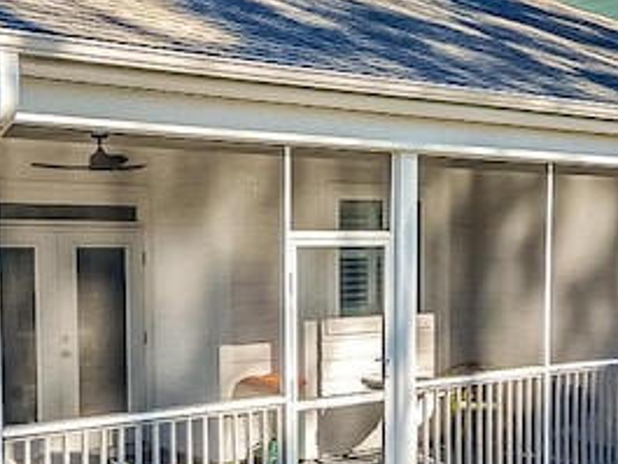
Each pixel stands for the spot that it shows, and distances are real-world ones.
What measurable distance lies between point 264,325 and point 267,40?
3.39 metres

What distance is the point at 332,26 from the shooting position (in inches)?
273

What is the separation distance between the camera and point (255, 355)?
867 cm

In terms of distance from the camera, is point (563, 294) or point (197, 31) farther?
point (563, 294)

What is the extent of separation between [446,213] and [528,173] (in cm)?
82

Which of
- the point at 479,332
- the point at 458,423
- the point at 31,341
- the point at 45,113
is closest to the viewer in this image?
the point at 45,113

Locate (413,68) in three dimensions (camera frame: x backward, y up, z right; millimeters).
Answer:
(-6432, 986, 631)

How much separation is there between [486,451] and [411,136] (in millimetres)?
2490

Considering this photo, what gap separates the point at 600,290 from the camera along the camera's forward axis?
9560 millimetres

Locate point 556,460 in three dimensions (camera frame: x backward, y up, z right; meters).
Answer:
(-7.64, -1.71, 1.84)

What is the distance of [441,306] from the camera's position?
998 centimetres

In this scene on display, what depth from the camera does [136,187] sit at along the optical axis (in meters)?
8.94

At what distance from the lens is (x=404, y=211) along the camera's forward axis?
21.2 ft

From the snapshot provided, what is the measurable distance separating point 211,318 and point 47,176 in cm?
185

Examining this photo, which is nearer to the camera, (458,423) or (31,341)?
(458,423)

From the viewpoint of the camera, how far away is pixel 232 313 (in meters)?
8.80

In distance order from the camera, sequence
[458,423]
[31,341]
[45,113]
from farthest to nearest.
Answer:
[31,341] → [458,423] → [45,113]

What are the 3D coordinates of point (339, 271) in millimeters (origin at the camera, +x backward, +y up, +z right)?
(-7651, -303, 220)

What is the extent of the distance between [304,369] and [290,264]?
2159mm

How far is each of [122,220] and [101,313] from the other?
2.77 feet

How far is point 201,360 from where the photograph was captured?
8.85m

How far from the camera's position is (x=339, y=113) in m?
6.03

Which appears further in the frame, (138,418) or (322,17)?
(322,17)
